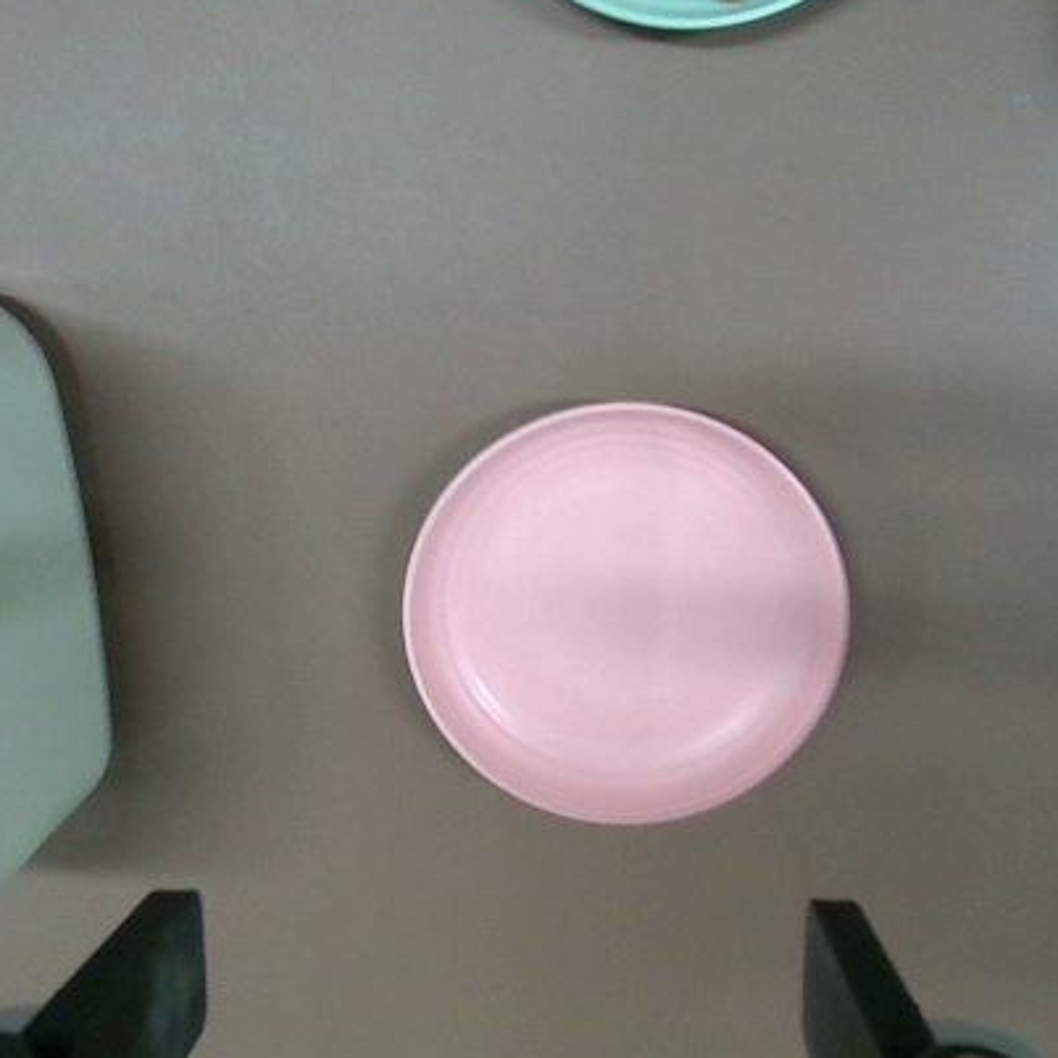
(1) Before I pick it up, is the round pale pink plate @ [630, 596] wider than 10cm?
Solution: yes
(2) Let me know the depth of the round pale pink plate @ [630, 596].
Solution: 47.9cm
